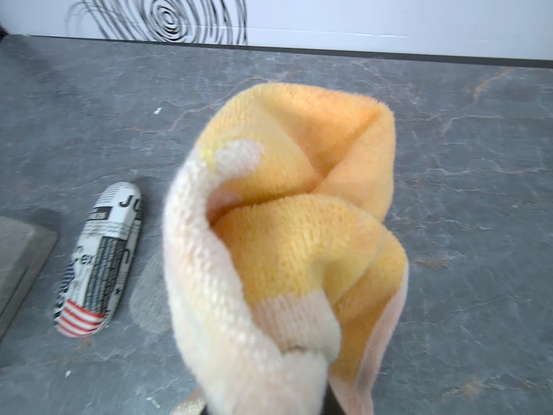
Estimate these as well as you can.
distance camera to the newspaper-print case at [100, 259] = 9.4 inches
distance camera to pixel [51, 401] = 9.1 inches
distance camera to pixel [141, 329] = 9.7 inches
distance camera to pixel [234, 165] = 2.6 inches
